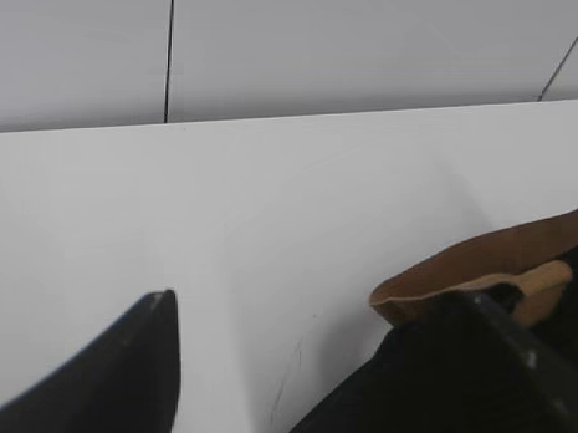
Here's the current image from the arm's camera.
Need to know if the point at column 179, row 152 is further from the camera than the point at column 42, row 240. Answer in JSON.
=> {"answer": true}
Tell me how far into the scene the point at column 77, row 32 sits, measured from the camera. (in cm) Answer in JSON.
=> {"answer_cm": 37.9}
Straight-line distance, the point at column 423, row 355 to the point at column 42, row 240 (cm)? Answer in JSON.
=> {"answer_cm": 24.5}
Which is nearer to the camera, would you say: the point at column 440, row 80 or the point at column 423, row 355? Answer in JSON.
=> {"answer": "point at column 423, row 355"}
What's the distance from my viewpoint to the point at column 208, row 385 (cm)? Answer in JSON.
=> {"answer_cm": 33.3}
Please tell me the depth of the point at column 251, row 407 as seen from the camera. (in cm) Answer in JSON.
=> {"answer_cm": 33.0}
